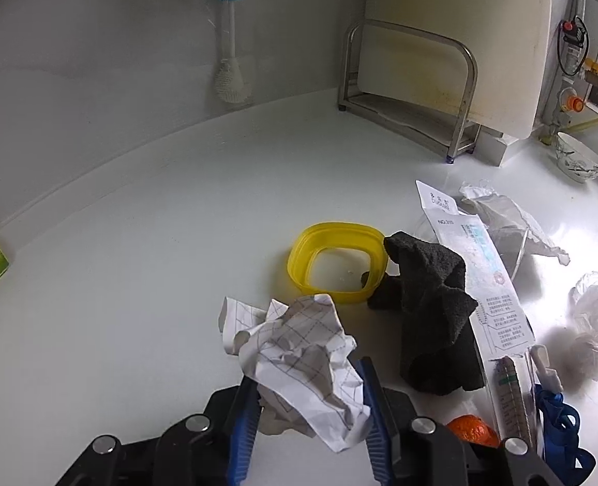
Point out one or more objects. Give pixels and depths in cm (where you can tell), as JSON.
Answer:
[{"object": "white counter", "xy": [130, 275], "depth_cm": 24.8}, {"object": "brush", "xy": [230, 42], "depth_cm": 33.5}, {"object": "steel rack", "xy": [409, 89], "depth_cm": 39.7}, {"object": "yellow lid ring", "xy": [337, 262]}, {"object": "dark grey cloth", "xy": [430, 311], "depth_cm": 16.5}]

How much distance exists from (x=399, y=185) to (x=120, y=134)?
331 millimetres

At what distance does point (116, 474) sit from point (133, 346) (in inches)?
6.65

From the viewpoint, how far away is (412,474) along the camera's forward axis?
0.055 meters

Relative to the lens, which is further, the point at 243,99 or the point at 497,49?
the point at 243,99

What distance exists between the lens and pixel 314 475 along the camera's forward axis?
142mm

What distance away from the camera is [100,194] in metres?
0.332

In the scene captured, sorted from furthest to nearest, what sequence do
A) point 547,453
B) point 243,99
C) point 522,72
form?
1. point 243,99
2. point 522,72
3. point 547,453

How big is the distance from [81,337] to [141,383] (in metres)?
0.075

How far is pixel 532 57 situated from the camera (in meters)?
0.247

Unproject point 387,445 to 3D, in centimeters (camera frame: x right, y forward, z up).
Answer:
(2.2, 6.5, -5.0)

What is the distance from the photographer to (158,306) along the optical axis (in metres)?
0.225

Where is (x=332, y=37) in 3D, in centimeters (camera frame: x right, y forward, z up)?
(4.7, 41.7, 32.3)

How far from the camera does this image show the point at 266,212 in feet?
0.998

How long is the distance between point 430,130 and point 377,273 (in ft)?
0.955

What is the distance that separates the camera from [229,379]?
186 millimetres

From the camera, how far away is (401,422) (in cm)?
7.4

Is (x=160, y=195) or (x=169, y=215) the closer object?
(x=169, y=215)
